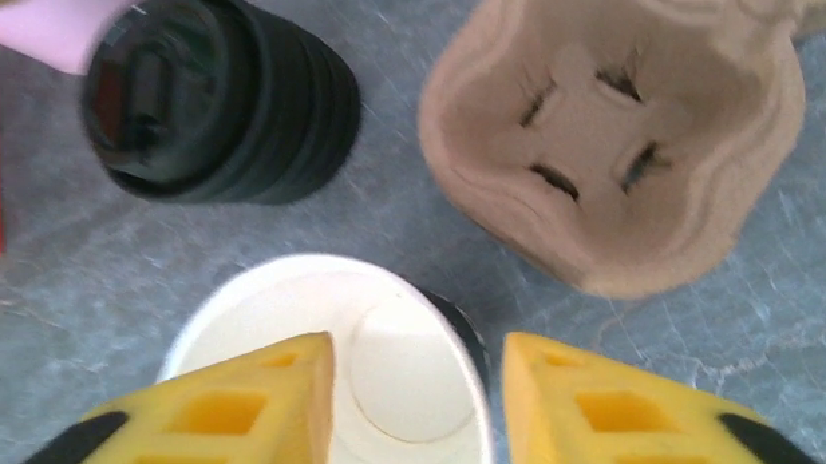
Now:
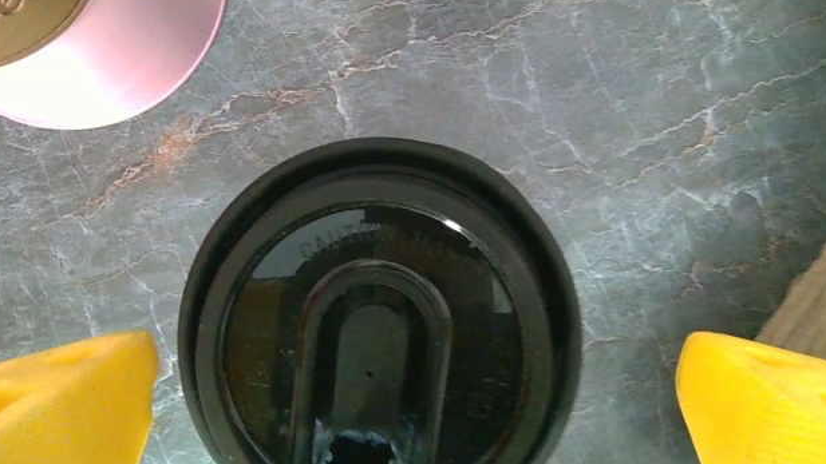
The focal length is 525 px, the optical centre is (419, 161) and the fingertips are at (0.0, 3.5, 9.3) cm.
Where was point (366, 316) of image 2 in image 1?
[143, 57]
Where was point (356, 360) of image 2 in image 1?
[141, 79]
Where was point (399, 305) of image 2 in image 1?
[157, 50]
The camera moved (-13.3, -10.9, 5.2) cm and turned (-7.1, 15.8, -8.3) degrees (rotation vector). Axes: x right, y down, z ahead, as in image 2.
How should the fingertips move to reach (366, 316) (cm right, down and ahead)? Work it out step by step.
Match in image 1: (143, 57)
Lens distortion: small
With the camera's turn undone = (143, 57) rotated by (7.1, -15.8, 8.3) degrees = (-68, -107)
Shift in x = -68 − 366 = -434 px
Pixels from centre = -68 − 419 = -487 px
Depth = (focal length × move right − pixels from centre × move ahead) ÷ shift = (525 × (-13.3) − (-487) × 5.2) ÷ (-434) = (-6982.5 − (-2532.4)) ÷ (-434) = -4450.1 ÷ (-434) = 10.3 cm
Right of the camera = (x − centre x) × depth ÷ focal length = (366 − 419) × 10.3 ÷ 525 = -1.0 cm
Down from the camera = (y − centre y) × depth ÷ focal length = (316 − 161) × 10.3 ÷ 525 = 3.0 cm
From the fingertips = (right, down, depth) − fingertips = (-1.0, 3.0, 10.3) − (0.0, 3.5, 9.3) = (-1.0, -0.5, 1.0) cm
Between the fingers? maybe
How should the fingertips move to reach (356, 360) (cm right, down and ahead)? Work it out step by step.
Match in image 1: (141, 79)
Lens distortion: small
With the camera's turn undone = (141, 79) rotated by (7.1, -15.8, 8.3) degrees = (-73, -79)
Shift in y = -79 − 360 = -439 px
Pixels from centre = -79 − 161 = -240 px
Depth = (focal length × move down − pixels from centre × move ahead) ÷ shift = (525 × (-10.9) − (-240) × 5.2) ÷ (-439) = (-5722.5 − (-1248)) ÷ (-439) = -4474.5 ÷ (-439) = 10.2 cm
Right of the camera = (x − centre x) × depth ÷ focal length = (356 − 419) × 10.2 ÷ 525 = -1.2 cm
Down from the camera = (y − centre y) × depth ÷ focal length = (360 − 161) × 10.2 ÷ 525 = 3.9 cm
From the fingertips = (right, down, depth) − fingertips = (-1.2, 3.9, 10.2) − (0.0, 3.5, 9.3) = (-1.2, 0.4, 0.9) cm
Between the fingers? maybe
